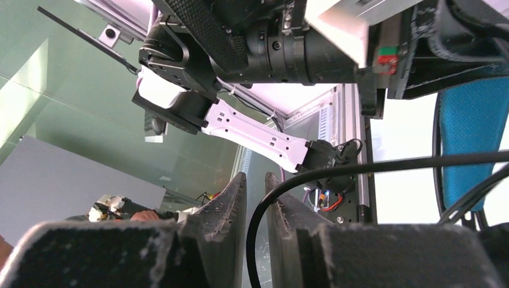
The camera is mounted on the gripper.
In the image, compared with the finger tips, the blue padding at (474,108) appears higher.
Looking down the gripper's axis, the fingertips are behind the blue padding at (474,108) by 5.7 centimeters.
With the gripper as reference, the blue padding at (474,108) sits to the right.
